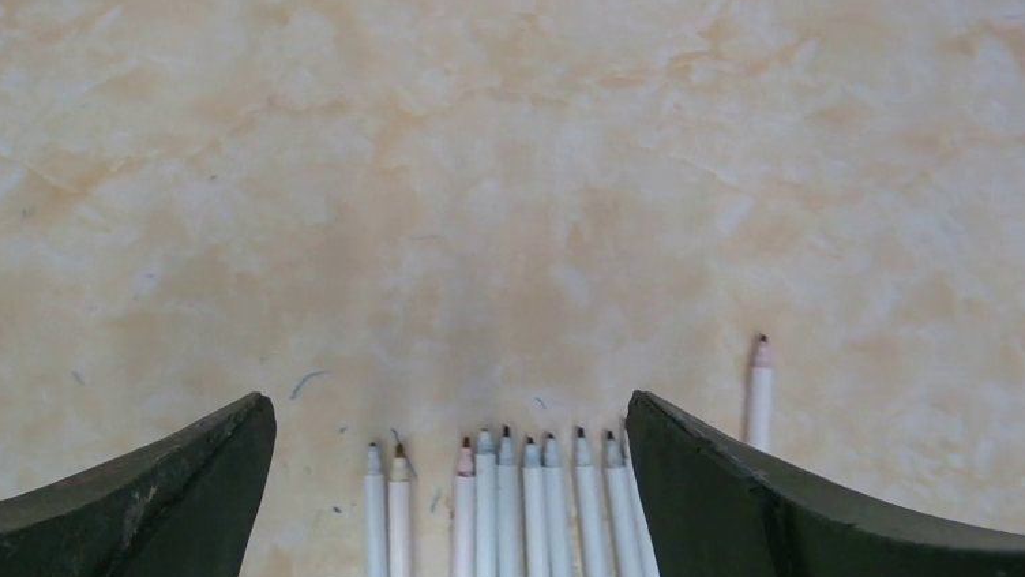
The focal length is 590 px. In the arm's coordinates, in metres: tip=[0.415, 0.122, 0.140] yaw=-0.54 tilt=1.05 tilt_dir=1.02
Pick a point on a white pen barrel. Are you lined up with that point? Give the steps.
White pen barrel: at (375, 482)
Going straight down, the gripper lands at: (450, 419)
Error right in the image ≈ -0.033 m
Error up in the image ≈ -0.028 m
Image right, in the arm's axes = (cos(yaw), sin(yaw)) = (cos(-0.54), sin(-0.54)) = (0.858, -0.514)
Image up, in the arm's axes = (-sin(yaw), cos(yaw)) = (0.514, 0.858)
Move = error right × image right + error up × image up = -0.033 × (0.858, -0.514) + (-0.028) × (0.514, 0.858) = (-0.043, -0.007) m
Target = tip + move = (0.415, 0.122) + (-0.043, -0.007) = (0.372, 0.115) m
Distance to move = √((-0.043)² + (-0.007)²) = 0.044 m
Lined up (within 0.02 m)? 0.044 ≥ 0.02, so no
